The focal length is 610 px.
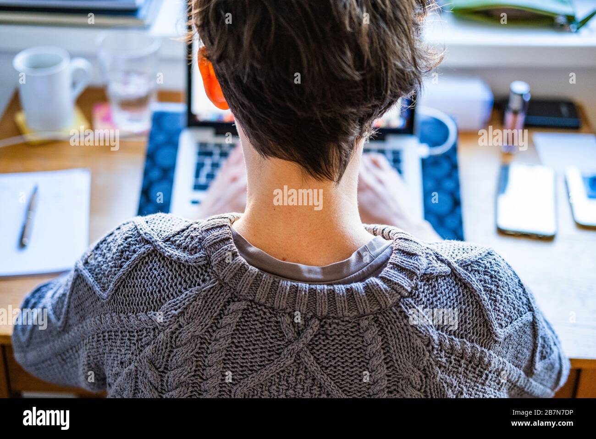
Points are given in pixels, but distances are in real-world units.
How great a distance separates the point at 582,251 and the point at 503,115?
0.42m

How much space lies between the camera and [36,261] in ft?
3.40

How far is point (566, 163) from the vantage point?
4.09ft

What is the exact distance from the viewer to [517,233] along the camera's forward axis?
110 cm

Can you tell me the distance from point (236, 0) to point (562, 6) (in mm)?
1073

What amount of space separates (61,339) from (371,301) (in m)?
0.45

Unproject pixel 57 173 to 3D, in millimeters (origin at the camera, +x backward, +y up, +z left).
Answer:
(-1199, 89, 472)

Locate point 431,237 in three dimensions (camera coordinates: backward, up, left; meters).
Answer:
(-1.04, -0.03, -0.23)

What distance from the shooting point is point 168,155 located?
1224 millimetres

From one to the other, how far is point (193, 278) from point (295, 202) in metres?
0.14

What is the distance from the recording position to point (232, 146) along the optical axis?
1227 mm

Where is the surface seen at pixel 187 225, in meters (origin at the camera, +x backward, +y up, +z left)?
(-0.73, -0.01, 0.13)

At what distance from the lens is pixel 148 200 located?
1136mm

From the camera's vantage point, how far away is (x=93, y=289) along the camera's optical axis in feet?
2.48

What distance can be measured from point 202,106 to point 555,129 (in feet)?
2.50

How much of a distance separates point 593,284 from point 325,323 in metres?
0.58

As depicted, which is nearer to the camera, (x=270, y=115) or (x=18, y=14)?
(x=270, y=115)

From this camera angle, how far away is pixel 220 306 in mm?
669

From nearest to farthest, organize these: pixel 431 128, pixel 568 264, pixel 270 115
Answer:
pixel 270 115, pixel 568 264, pixel 431 128

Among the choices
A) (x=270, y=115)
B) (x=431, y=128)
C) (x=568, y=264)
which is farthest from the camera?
(x=431, y=128)

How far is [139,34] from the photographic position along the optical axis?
1357mm

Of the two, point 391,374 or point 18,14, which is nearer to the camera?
point 391,374

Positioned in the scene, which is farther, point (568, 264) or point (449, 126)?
point (449, 126)
